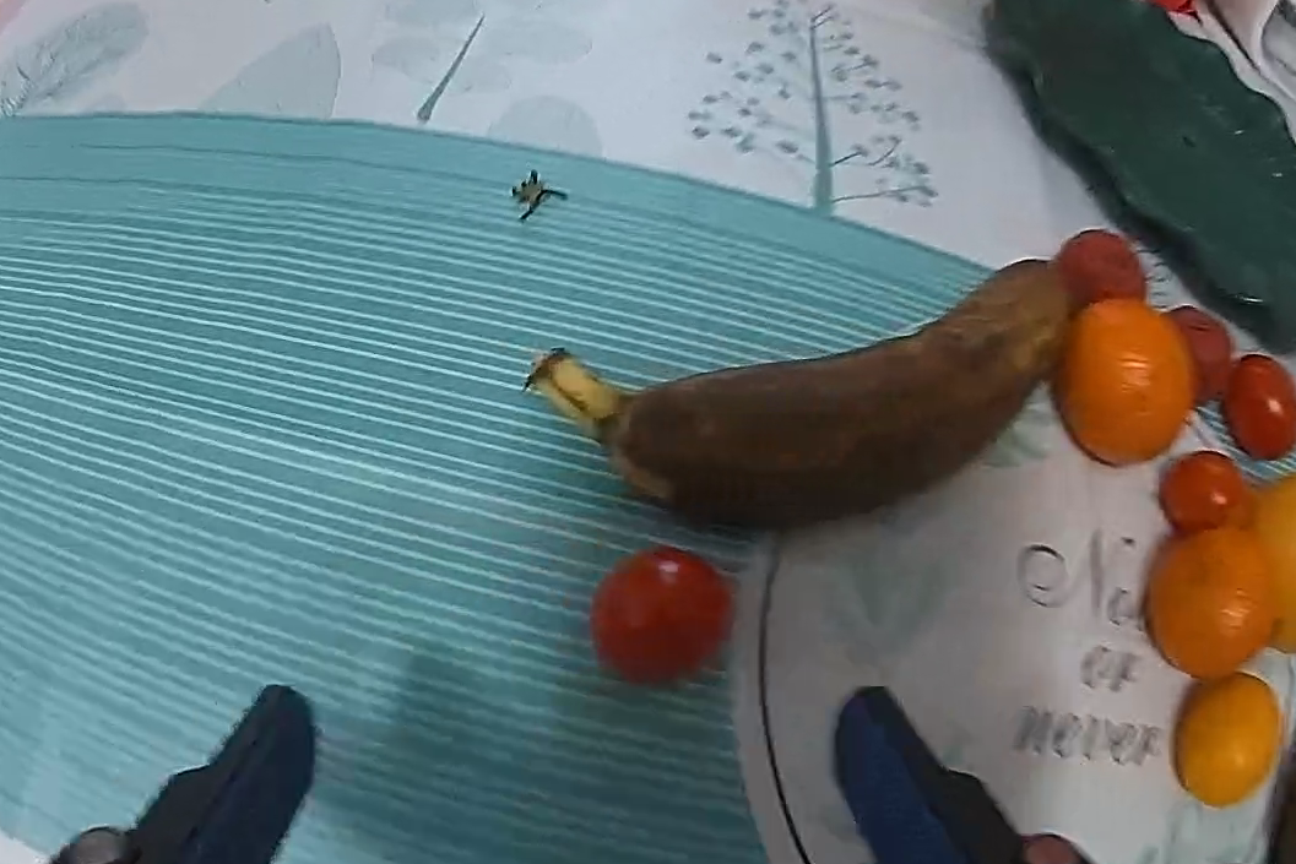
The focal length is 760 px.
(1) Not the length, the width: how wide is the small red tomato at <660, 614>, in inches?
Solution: ~1.1 in
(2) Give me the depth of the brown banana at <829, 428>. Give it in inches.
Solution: ~5.7 in
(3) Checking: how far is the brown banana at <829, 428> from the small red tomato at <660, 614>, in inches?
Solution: ~2.0 in
